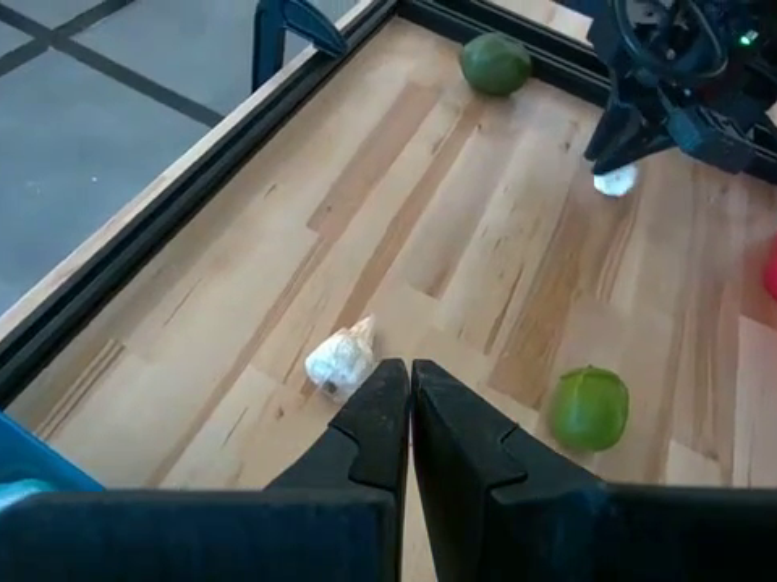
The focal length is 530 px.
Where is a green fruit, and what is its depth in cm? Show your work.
Position in the image: (590, 403)
Edge pixels: (584, 450), (594, 367)
Size in pixels = √((594 − 584)² + (450 − 367)²) = 84 px
Real size ≈ 5.0 cm
Distance from the camera = focal length × real size / size in pixels = 530 × 5.0 / 84 = 31.5 cm
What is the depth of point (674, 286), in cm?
42.7
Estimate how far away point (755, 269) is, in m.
0.457
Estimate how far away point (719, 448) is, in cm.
35.1
